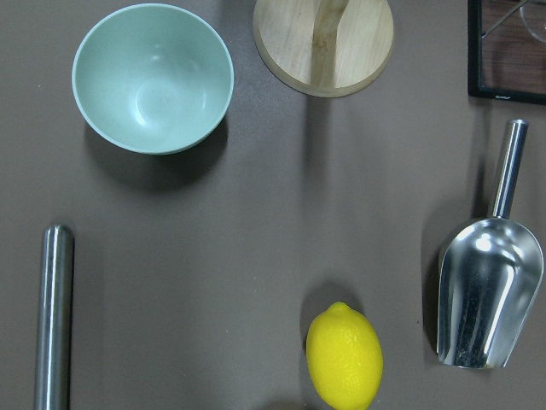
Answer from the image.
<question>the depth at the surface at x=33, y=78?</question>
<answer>380 millimetres</answer>
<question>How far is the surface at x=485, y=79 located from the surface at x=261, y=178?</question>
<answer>261 millimetres</answer>
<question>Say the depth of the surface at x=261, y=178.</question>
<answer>390 millimetres</answer>
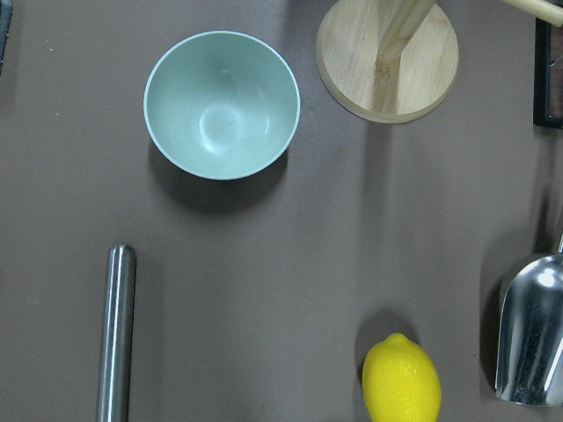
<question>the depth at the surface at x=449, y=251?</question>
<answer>404 millimetres</answer>
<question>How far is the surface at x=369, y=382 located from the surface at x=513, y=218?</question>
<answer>223 millimetres</answer>
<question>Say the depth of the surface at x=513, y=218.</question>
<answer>413 millimetres</answer>
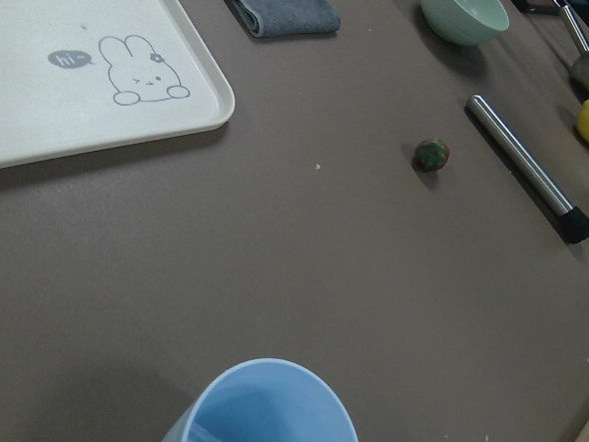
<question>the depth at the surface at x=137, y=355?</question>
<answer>247 millimetres</answer>
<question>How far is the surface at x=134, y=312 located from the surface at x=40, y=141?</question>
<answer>119 millimetres</answer>
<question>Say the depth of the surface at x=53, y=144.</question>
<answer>279 millimetres</answer>
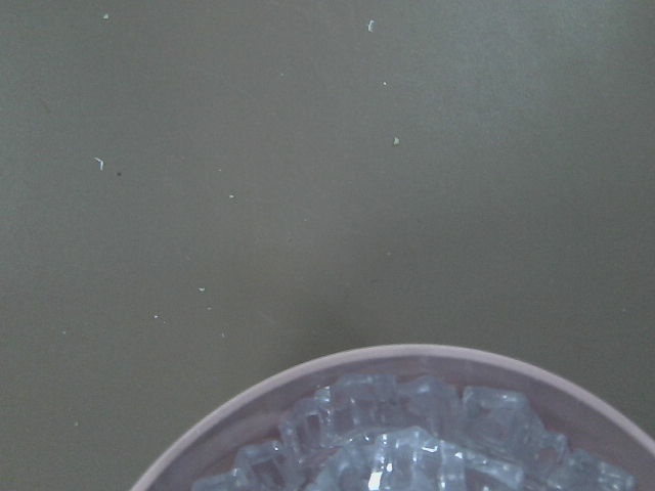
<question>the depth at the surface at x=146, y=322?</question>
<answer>229 millimetres</answer>
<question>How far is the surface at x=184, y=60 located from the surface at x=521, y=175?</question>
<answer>193 millimetres</answer>
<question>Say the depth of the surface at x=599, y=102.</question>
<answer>270 millimetres</answer>
